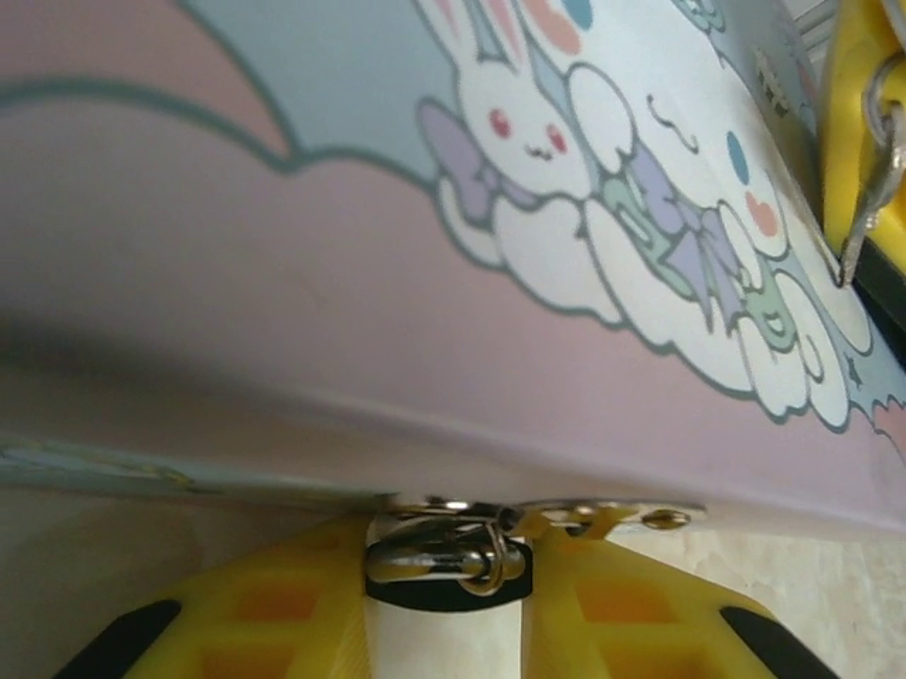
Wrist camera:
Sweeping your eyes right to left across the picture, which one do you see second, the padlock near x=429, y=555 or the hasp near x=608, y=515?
the padlock

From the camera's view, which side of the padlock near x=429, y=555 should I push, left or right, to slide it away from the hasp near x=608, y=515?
right

